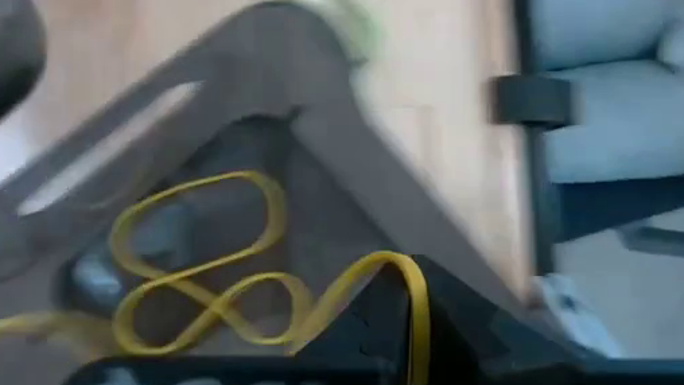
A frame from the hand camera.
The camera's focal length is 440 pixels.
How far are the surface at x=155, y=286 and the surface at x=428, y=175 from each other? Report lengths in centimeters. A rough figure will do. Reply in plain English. They're about 14cm apart.
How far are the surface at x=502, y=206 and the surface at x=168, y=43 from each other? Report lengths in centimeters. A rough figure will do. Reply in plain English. They're about 18cm apart.
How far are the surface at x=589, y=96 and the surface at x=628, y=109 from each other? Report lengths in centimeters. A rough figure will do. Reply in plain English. They're about 6cm apart.
